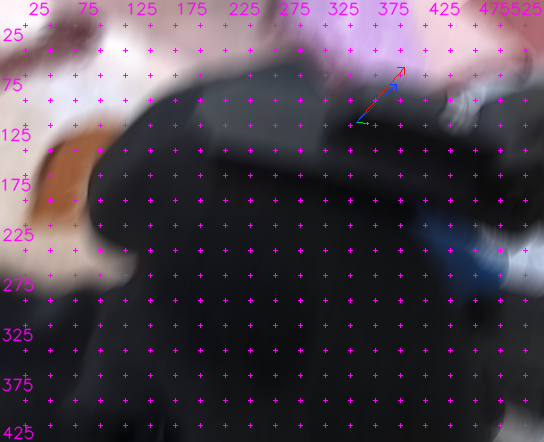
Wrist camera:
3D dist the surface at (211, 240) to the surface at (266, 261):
9 mm
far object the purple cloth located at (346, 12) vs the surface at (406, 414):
the purple cloth located at (346, 12)
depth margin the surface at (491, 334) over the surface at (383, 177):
28 mm
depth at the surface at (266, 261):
68 mm
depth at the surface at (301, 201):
68 mm
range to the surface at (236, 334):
72 mm
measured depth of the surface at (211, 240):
70 mm
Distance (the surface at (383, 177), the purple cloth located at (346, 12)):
538 mm
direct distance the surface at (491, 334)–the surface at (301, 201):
59 mm
